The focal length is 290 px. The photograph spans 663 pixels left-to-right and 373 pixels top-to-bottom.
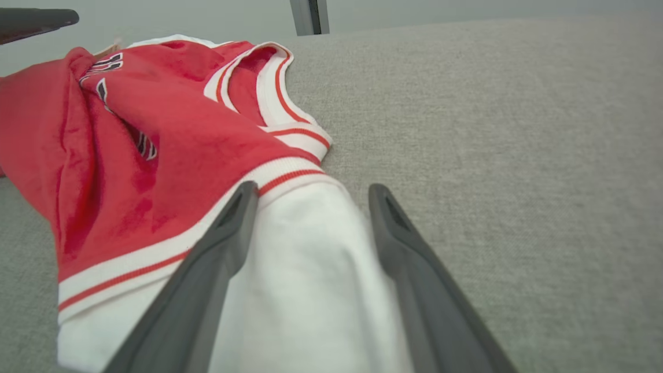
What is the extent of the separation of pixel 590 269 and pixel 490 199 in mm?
41

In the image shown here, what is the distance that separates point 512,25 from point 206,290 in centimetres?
32.0

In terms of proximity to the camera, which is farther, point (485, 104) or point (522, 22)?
point (522, 22)

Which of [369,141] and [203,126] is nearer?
[203,126]

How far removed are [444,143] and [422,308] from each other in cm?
10.6

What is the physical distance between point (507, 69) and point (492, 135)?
7.8 cm

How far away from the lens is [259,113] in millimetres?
186

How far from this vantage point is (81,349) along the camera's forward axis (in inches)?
3.71

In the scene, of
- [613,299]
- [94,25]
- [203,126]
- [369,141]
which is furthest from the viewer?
[94,25]

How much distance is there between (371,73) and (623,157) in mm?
152

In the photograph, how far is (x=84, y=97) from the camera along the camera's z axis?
0.171 metres

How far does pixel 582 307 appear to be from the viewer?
0.097 meters

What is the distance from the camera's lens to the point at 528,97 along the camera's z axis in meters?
0.171

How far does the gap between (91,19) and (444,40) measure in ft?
2.594

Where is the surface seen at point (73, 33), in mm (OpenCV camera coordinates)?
(-633, -374, 625)

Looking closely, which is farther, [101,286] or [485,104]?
[485,104]

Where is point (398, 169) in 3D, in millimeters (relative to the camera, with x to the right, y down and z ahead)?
(33, -9, 143)

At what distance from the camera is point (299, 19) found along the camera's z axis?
0.573 meters

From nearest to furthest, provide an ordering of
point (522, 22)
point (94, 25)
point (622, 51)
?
1. point (622, 51)
2. point (522, 22)
3. point (94, 25)

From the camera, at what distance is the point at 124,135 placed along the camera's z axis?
15.6cm

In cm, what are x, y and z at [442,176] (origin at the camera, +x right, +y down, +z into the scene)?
(5.3, -0.5, 13.8)

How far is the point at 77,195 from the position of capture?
0.444 feet

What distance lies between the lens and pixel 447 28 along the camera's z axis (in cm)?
26.6
